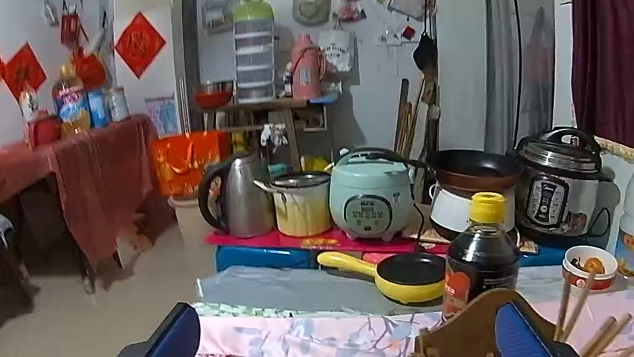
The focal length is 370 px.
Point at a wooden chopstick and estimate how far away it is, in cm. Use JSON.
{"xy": [608, 339], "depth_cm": 21.9}
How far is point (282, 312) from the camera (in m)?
0.628
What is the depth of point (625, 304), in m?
0.510
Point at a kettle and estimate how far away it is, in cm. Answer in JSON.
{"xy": [245, 206], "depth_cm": 97.4}
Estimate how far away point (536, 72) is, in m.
2.005
